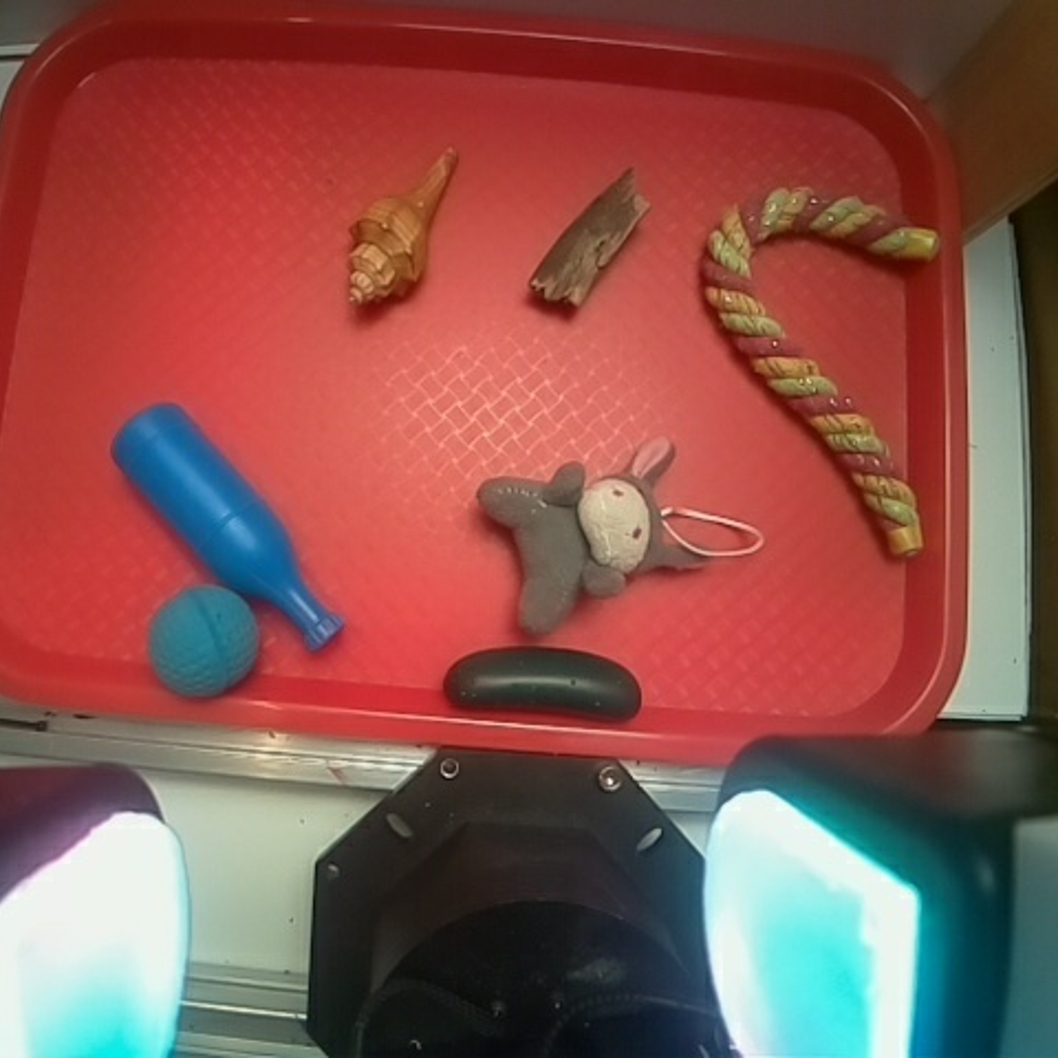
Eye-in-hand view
A pointer held at the blue ball should indicate the grey plush toy. Which way in the image does it aim horizontally, left or right?
right
Turn the image a quarter turn anticlockwise: which of the tan seashell or the grey plush toy is then nearer the left-hand edge?
the tan seashell
Does nudging the blue ball toward the right edge of the picture mean closing in on the dark pebble sideways?
yes
If the camera panned left, would the blue bottle at x=223, y=519's distance from the centre of the view grow?
no
If this photo were rotated a quarter turn counterclockwise, would the tan seashell end up above or below the blue bottle at x=223, y=519?
above
To bring the grey plush toy horizontally closer to the tan seashell, is moving it leftward in the image the wrong way?
no
